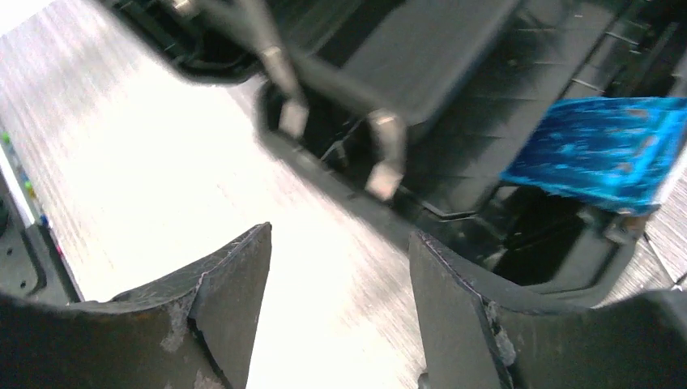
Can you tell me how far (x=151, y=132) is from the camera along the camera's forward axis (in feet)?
1.211

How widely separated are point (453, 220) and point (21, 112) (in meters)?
0.495

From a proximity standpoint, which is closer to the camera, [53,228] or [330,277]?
[330,277]

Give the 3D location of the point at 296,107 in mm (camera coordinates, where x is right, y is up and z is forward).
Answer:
(-27, 49, 195)

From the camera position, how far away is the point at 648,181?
16.5 cm

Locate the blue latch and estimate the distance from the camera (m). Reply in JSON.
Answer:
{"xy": [599, 154], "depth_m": 0.188}

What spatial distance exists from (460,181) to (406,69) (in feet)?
0.542

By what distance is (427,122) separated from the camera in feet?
0.477

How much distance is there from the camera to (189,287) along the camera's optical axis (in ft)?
0.270

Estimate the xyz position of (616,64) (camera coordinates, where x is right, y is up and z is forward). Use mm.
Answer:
(245, 119, 313)

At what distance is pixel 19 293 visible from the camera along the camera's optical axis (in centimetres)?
32.4

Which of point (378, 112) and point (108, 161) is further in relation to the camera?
point (108, 161)

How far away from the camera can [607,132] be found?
7.57 inches

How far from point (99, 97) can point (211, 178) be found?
0.600ft

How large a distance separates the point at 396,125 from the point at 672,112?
0.146 meters

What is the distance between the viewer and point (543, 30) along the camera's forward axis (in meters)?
0.330

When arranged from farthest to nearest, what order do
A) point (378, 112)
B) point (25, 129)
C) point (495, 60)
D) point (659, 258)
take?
1. point (25, 129)
2. point (495, 60)
3. point (659, 258)
4. point (378, 112)

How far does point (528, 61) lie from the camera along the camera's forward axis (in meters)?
0.324
